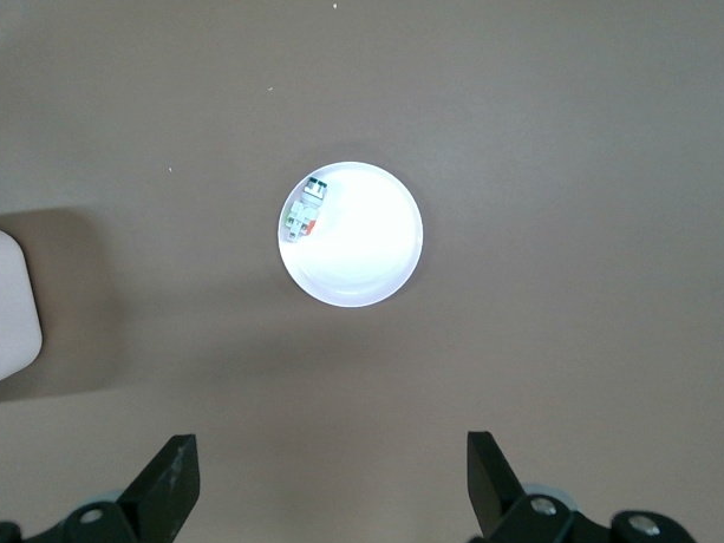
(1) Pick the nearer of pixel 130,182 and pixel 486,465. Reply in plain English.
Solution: Of the two, pixel 130,182 and pixel 486,465, the one nearest the camera is pixel 486,465.
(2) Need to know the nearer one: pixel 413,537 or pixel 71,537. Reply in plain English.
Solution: Of pixel 413,537 and pixel 71,537, the camera is closer to pixel 71,537.
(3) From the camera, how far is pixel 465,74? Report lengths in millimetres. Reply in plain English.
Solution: The camera sees pixel 465,74 at a depth of 565 mm.
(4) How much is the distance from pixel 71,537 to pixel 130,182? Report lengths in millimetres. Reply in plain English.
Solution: The vector from pixel 71,537 to pixel 130,182 has a length of 587 mm.
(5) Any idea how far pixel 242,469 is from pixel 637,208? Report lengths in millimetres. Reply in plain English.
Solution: A string stretched from pixel 242,469 to pixel 637,208 would measure 636 mm.
